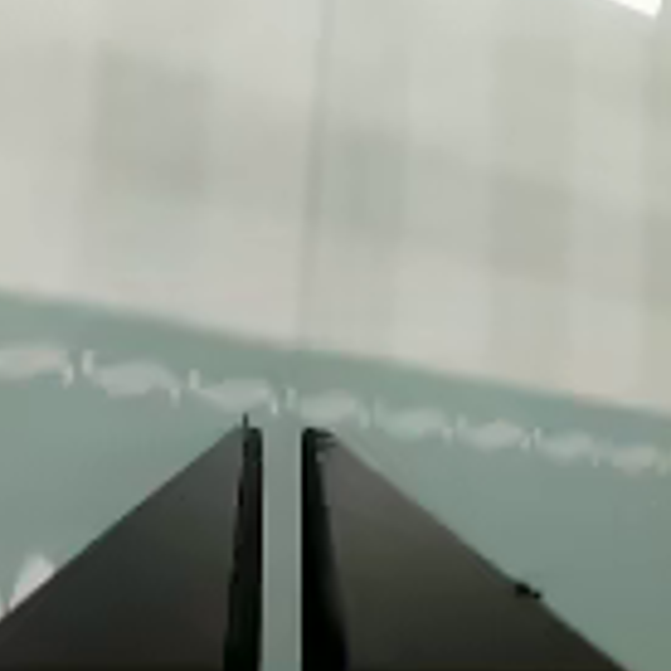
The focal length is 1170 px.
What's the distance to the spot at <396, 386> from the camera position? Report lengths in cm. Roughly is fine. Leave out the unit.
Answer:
40
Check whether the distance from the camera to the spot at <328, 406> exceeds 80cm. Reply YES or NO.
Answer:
NO.
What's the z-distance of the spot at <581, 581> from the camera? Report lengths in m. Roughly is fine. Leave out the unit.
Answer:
0.43
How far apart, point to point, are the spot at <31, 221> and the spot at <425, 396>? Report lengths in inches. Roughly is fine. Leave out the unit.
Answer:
6
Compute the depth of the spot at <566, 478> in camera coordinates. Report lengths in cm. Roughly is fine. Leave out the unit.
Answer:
44
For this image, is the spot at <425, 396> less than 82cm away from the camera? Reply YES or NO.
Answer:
YES.
